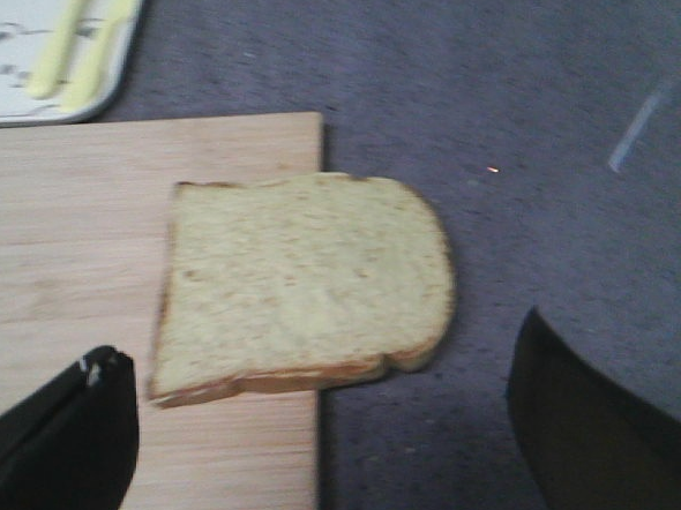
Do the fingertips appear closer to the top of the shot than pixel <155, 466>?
yes
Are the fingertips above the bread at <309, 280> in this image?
no
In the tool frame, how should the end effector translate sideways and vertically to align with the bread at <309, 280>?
left by 0.3 centimeters, down by 5.2 centimeters
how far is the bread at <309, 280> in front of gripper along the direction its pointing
15.5 centimeters
